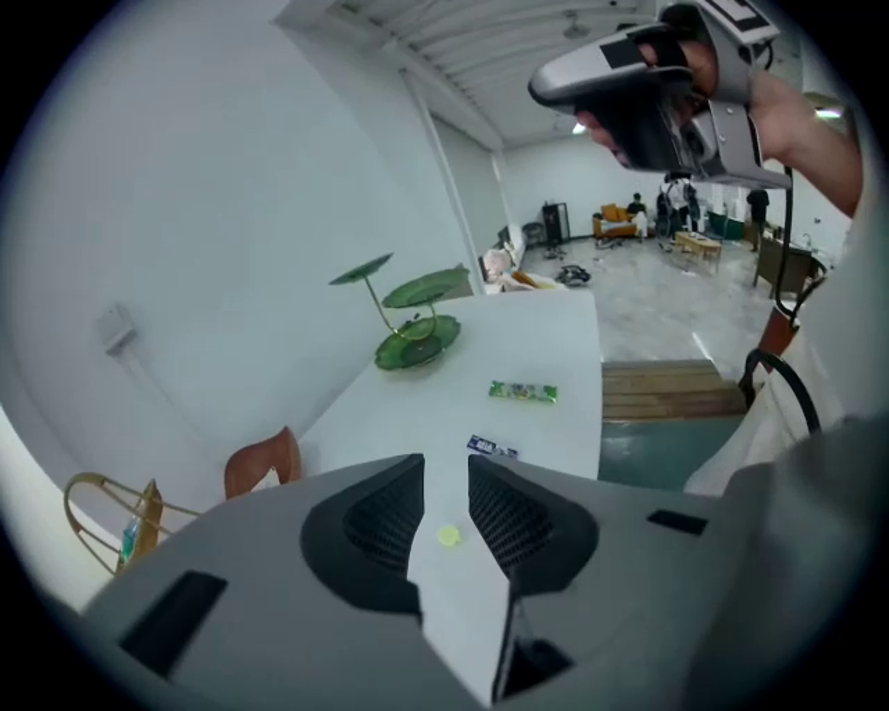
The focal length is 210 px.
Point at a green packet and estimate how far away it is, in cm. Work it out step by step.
Pixel: (524, 392)
Opposite edges: (489, 389), (557, 395)
Span in pixels = √((557 - 489)² + (395 - 389)²) = 68 px
Real span ≈ 11.9 cm
Distance from the camera = focal length × real span / span in pixels = 210 × 11.9 / 68 = 36.8 cm
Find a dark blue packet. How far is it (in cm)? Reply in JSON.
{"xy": [491, 447], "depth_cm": 28.6}
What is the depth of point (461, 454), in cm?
30.5
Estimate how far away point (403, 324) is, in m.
0.99
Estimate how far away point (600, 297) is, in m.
2.27
